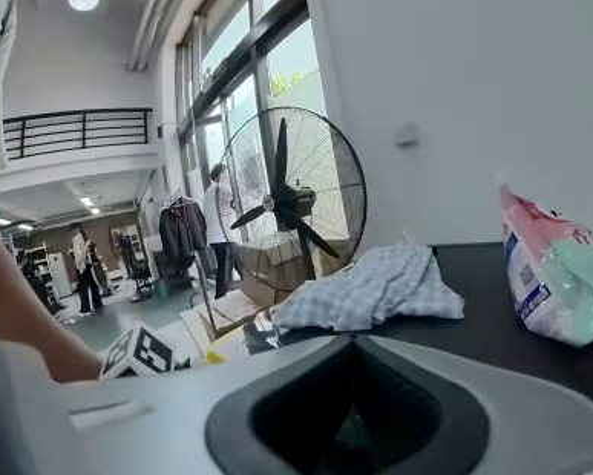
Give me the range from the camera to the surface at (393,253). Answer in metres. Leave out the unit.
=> 0.443
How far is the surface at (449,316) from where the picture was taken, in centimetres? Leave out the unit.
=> 23.7
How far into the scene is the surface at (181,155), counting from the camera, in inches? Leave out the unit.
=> 144.7
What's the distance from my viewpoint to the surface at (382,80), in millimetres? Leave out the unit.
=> 787
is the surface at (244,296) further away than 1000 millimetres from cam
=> Yes.
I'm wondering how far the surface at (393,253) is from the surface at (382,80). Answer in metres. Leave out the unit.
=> 0.775
